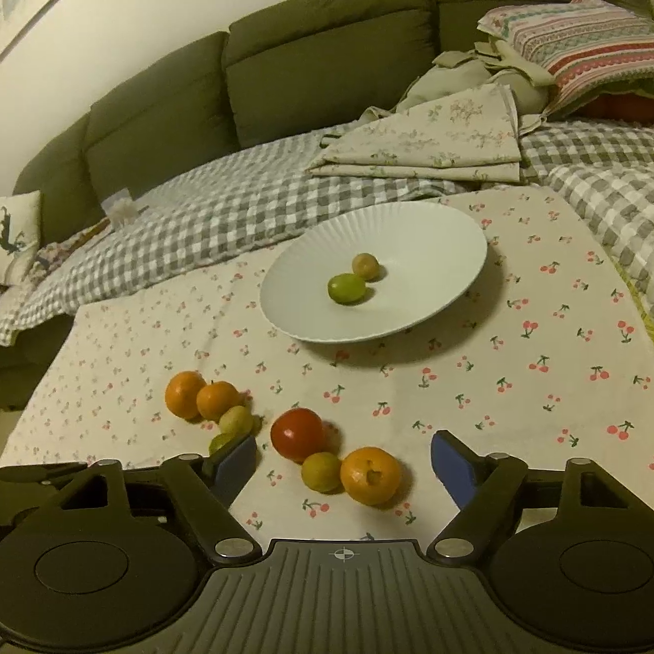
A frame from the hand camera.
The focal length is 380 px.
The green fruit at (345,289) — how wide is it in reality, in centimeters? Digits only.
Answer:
3.5
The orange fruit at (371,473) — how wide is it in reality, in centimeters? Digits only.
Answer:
3.5
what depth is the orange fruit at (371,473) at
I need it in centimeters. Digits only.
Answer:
20.2
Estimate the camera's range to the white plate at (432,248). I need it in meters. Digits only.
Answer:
0.349
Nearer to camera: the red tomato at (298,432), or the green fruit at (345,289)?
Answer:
red tomato
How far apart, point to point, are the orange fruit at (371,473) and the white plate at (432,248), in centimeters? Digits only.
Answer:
23.3
